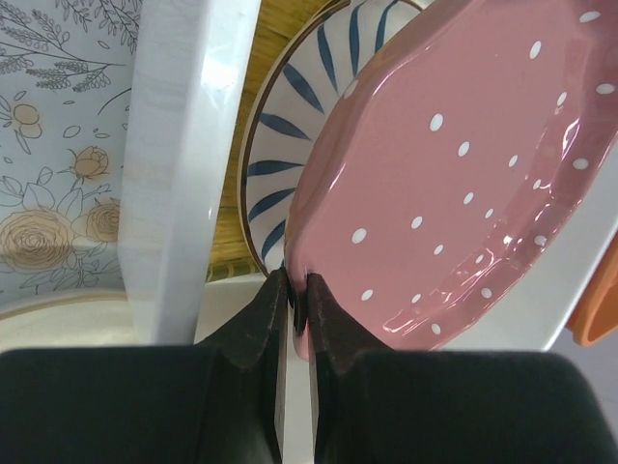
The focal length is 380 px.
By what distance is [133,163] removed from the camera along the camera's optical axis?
19.3cm

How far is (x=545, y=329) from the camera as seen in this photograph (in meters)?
0.319

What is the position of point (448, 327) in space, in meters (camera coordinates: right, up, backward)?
(0.087, -0.054, -0.224)

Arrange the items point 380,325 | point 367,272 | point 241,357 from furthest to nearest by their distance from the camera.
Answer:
point 380,325
point 367,272
point 241,357

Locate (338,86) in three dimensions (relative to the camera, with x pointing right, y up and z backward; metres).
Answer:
(0.022, 0.088, -0.224)

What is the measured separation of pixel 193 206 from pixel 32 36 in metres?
0.171

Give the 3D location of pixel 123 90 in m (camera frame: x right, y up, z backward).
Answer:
(-0.102, 0.083, -0.214)

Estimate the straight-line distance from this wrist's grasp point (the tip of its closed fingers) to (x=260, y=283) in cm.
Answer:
14.2

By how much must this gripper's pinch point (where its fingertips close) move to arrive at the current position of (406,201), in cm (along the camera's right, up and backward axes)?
(4.4, 3.2, -0.5)

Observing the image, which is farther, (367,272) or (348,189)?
(367,272)

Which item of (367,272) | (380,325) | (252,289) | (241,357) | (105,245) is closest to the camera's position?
(241,357)

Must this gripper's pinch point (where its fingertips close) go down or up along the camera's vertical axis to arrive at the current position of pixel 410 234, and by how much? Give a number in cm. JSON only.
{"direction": "up", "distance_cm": 1.9}

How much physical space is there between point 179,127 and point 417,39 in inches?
3.13

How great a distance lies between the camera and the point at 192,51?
0.075 meters

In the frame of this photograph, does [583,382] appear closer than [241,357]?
Yes

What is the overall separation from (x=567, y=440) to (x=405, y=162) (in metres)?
0.121

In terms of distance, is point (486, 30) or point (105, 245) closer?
point (486, 30)

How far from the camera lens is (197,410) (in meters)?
0.036

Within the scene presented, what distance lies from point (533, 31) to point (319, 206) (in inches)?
4.13

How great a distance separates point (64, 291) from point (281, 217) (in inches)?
5.85

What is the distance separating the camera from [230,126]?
8.2cm

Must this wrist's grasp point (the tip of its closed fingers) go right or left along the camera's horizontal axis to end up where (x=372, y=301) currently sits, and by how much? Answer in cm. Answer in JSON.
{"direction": "right", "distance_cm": 3.6}

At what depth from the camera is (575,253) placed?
30.5 centimetres

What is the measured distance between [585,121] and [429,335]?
14.0cm

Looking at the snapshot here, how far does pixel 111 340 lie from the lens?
0.822 ft

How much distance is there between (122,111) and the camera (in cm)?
21.8

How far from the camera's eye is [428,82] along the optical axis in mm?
125
